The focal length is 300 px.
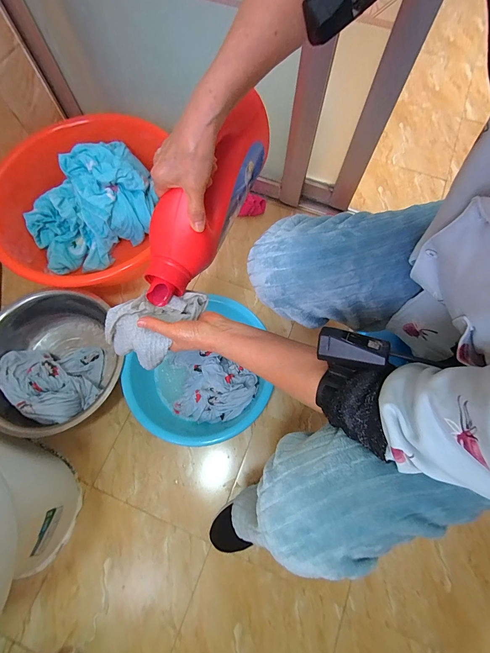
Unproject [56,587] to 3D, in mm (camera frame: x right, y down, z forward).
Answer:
(-402, 555, 648)

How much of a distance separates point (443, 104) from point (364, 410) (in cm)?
137.6

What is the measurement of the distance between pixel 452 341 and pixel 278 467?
0.238 m

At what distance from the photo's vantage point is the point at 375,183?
0.989 meters

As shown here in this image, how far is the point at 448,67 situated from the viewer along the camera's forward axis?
121.7cm

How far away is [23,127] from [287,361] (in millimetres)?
1064

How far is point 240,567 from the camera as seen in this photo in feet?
2.175

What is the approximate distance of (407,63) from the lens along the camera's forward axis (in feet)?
1.819

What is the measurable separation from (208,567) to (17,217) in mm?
1047

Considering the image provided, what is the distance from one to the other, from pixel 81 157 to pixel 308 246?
0.828 meters

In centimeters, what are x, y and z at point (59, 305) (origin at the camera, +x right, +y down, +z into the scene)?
(-47.2, -5.3, 77.6)

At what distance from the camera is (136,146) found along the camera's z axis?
3.260ft

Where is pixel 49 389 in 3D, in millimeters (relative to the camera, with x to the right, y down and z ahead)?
(-461, 149, 719)

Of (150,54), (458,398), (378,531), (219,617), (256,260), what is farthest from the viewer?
(150,54)

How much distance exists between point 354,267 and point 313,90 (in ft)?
1.670

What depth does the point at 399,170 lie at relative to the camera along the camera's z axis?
101.5 centimetres

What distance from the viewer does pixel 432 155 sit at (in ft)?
3.403

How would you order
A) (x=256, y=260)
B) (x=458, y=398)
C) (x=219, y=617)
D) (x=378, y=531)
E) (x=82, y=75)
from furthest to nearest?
(x=82, y=75), (x=219, y=617), (x=256, y=260), (x=378, y=531), (x=458, y=398)

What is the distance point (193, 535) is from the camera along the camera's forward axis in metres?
0.675

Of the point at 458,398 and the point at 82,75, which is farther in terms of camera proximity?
the point at 82,75

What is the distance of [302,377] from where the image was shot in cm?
34.4

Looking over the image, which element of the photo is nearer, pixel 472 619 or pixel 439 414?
pixel 439 414
